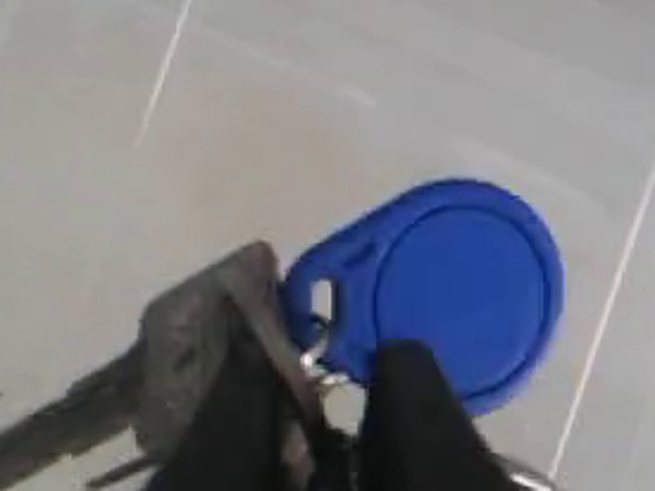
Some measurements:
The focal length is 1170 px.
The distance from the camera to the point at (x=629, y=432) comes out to thirty-one centimetres.
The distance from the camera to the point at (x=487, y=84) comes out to thirty-one centimetres.
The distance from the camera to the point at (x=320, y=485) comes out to ten centimetres.
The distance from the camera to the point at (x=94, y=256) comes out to thirty-one centimetres.
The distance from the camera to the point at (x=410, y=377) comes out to eleven centimetres.
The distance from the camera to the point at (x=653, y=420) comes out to thirty-one centimetres.
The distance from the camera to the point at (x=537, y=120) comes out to thirty-one centimetres.
